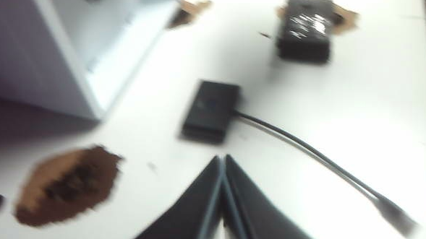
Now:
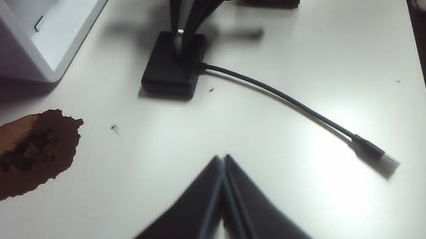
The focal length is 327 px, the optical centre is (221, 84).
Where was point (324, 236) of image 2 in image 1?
out of view
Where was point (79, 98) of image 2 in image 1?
[122, 135]
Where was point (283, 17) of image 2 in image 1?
[314, 73]
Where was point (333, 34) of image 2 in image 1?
[362, 92]
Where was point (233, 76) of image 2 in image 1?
[264, 126]
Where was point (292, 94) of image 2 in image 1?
[321, 148]
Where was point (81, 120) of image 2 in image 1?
[123, 157]
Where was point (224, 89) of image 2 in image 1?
[255, 138]
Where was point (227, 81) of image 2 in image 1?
[258, 131]
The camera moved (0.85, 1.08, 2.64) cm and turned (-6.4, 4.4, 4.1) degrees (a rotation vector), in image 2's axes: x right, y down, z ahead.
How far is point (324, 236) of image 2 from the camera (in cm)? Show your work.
In image 1: out of view, so can't triangulate
Estimated depth ≈ 24.6 cm
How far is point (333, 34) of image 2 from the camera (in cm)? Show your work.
In image 1: (362, 92)
Lens distortion: small
With the camera's turn undone = (362, 92) rotated by (6.4, -4.4, -4.1) degrees = (333, 47)
Disparity in y = 47 − 34 = 13 px
Pixels from centre = 47 − 84 = -37 px
Depth = (focal length × move down − pixels from centre × move ahead) ÷ disparity = (327 × 1.08 − (-37) × 2.64) ÷ 13 = (353.16 − (-97.68)) ÷ 13 = 450.84 ÷ 13 = 34.7 cm
